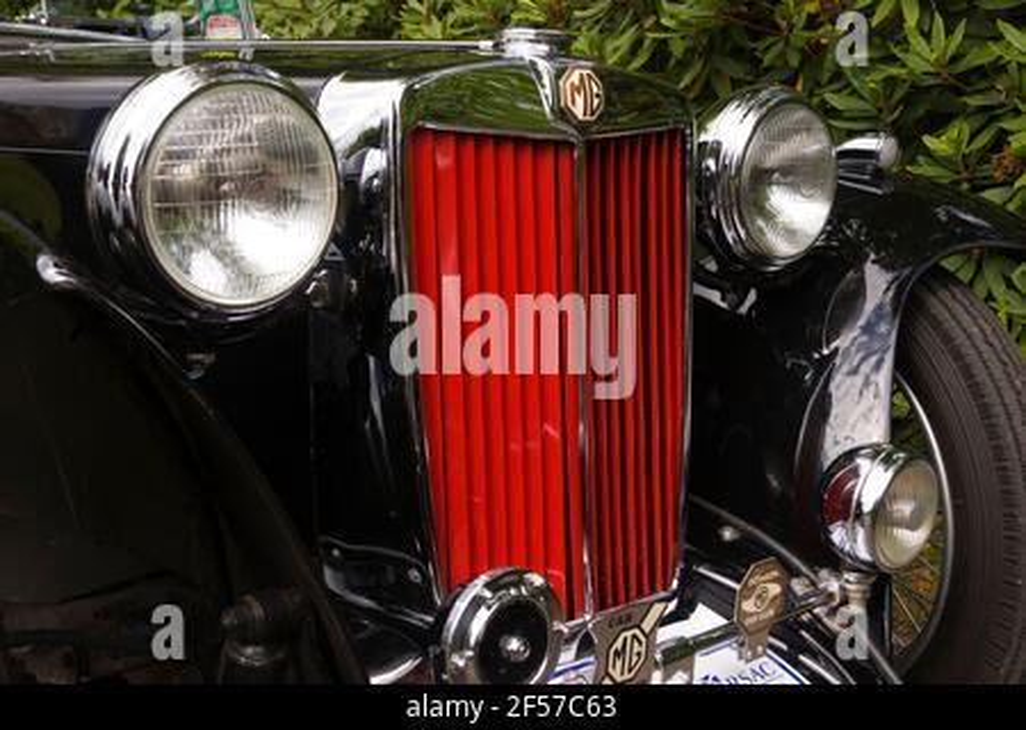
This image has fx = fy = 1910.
Operator: In this picture, how far from the camera is the headlight lens @ (238, 195)? Tell me briefly.
Robot: Maybe 5.1 feet.
Operator: In this picture, how far from the camera is the red radiator grille @ (541, 414)? Tell me briefly.
Robot: Maybe 5.9 feet.
Operator: In this picture, how far from the camera is the mg badge on grille @ (625, 642)? Tell me briefly.
Robot: Maybe 5.7 feet.
Operator: Give your best guess for how wide the headlight lens @ (238, 195) is. Tell me briefly.
Robot: Approximately 0.6 feet.
